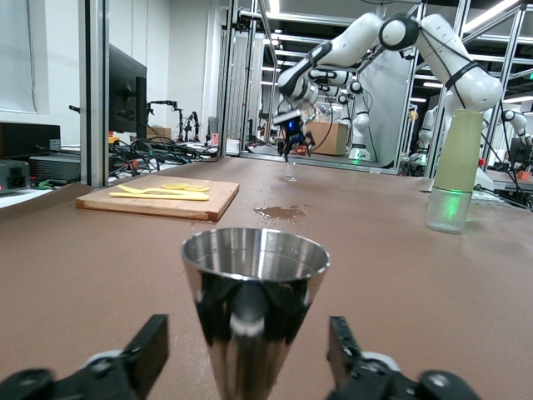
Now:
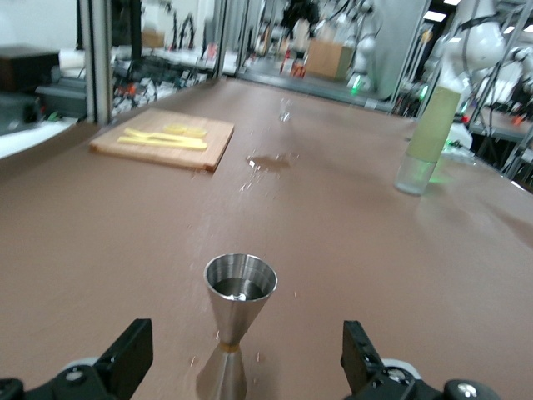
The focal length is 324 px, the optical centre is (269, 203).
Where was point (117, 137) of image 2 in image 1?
[109, 193]
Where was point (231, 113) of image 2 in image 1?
[235, 178]
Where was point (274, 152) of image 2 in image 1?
[284, 205]
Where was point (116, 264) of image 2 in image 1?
[76, 316]
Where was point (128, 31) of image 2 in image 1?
[134, 118]
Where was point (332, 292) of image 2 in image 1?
[394, 339]
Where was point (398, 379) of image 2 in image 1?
on the gripper
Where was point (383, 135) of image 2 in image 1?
[397, 189]
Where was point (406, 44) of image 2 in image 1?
[399, 114]
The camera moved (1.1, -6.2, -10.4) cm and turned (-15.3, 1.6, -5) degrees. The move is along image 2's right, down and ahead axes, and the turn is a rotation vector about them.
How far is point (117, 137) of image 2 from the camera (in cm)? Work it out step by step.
Same point in image 1: (109, 193)
Lens distortion: small
Corrected for the turn = (109, 193) rotated by (15.3, -1.6, 5) degrees = (94, 87)
Parallax in y = 87 - 137 = -50 px
Pixels from centre = 87 - 203 = -116 px
Depth = (focal length * move down - pixels from centre * move ahead) / parallax = (324 * (-6.2) - (-116) * (-10.4)) / (-50) = (-2008.8 - 1206.4) / (-50) = -3215.2 / (-50) = 64.3 cm
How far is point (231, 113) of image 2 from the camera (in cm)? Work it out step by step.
Same point in image 1: (235, 178)
Lens distortion: small
Corrected for the turn = (235, 178) rotated by (15.3, -1.6, 5) degrees = (230, 83)
Parallax in y = 83 - 113 = -30 px
Pixels from centre = 83 - 203 = -120 px
Depth = (focal length * move down - pixels from centre * move ahead) / parallax = (324 * (-6.2) - (-120) * (-10.4)) / (-30) = (-2008.8 - 1248) / (-30) = -3256.8 / (-30) = 108.6 cm
